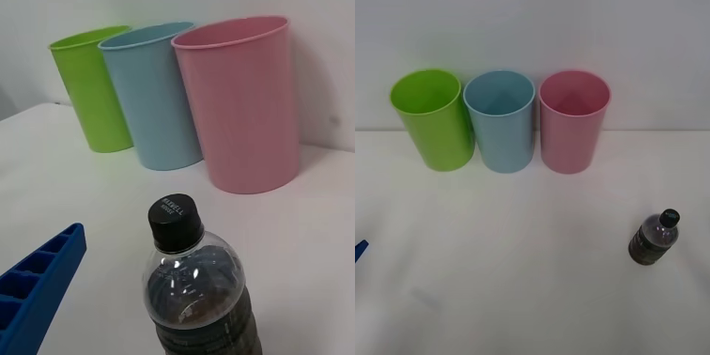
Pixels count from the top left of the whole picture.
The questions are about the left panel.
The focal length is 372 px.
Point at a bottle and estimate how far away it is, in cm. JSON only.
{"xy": [205, 319], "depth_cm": 22.1}
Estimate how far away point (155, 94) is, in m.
0.576
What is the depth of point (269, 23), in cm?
54.7
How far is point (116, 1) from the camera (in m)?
0.757
